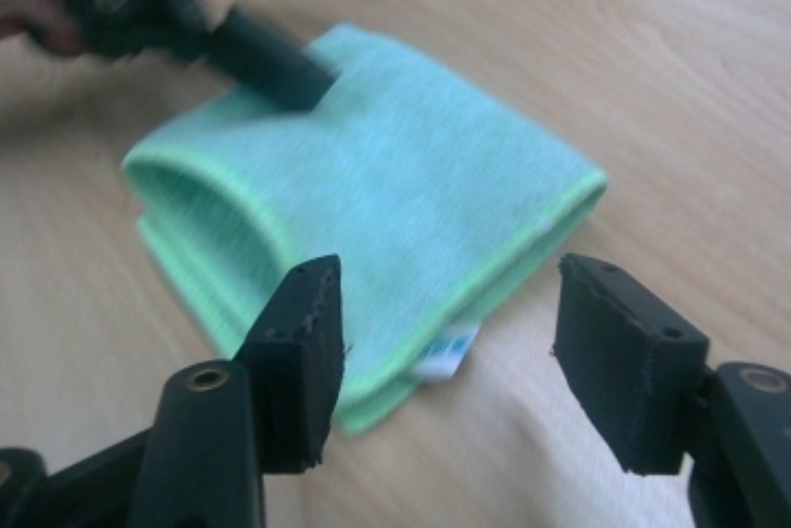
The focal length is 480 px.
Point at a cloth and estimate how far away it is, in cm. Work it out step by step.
Position in the image: (385, 188)
Endpoints: (218, 348), (451, 73)
Size in pixels = √((451 − 218)² + (348 − 73)²) = 360 px
Real size ≈ 12.8 cm
Depth = focal length × real size / size in pixels = 480 × 12.8 / 360 = 17.1 cm
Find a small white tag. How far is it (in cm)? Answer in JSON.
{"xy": [451, 353], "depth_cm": 14.2}
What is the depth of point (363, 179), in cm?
16.5
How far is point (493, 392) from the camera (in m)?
0.146
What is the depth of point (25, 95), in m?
0.257
